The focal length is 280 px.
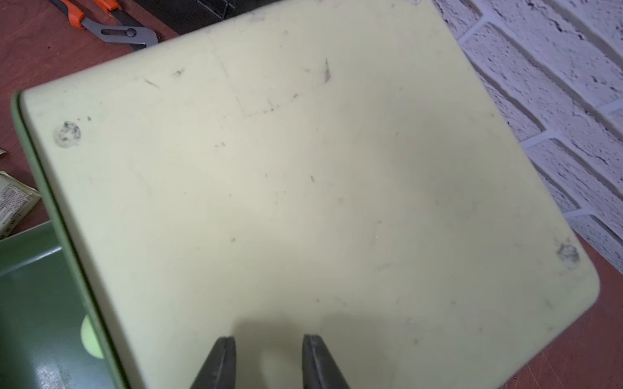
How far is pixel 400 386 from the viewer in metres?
0.11

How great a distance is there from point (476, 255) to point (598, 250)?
21.48 inches

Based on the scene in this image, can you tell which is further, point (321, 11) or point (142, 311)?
point (321, 11)

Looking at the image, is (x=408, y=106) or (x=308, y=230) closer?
(x=308, y=230)

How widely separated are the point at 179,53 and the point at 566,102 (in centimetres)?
47.2

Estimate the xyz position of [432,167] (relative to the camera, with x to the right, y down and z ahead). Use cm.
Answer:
(5.5, -1.2, 13.9)

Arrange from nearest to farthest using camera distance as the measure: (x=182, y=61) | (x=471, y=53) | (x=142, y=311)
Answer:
(x=142, y=311) → (x=182, y=61) → (x=471, y=53)

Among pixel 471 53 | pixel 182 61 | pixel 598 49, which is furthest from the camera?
pixel 471 53

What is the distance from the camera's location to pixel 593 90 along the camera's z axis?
1.229 feet

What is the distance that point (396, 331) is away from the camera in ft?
0.38

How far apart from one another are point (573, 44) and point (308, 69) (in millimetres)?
378

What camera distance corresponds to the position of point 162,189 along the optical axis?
3.95 inches

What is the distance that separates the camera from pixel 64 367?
9.01 inches

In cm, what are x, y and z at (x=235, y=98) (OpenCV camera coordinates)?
(-3.3, -3.9, 11.7)

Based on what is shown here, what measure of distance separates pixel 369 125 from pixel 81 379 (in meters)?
0.32

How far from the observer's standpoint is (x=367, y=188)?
0.414 ft

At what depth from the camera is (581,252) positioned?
15.0cm

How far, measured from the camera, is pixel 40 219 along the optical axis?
254 mm

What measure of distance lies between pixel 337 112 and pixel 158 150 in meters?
0.08

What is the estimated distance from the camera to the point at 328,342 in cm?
10.4

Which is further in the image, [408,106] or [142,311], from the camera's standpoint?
[408,106]

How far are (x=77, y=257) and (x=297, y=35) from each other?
0.416 ft

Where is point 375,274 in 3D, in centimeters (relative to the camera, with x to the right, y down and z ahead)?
(2.5, 3.0, 11.8)
